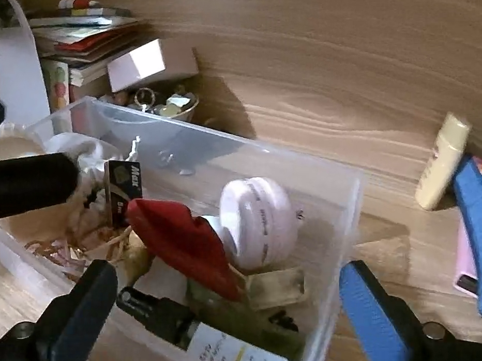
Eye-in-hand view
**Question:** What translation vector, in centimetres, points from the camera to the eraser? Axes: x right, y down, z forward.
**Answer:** (3.3, 6.7, 19.3)

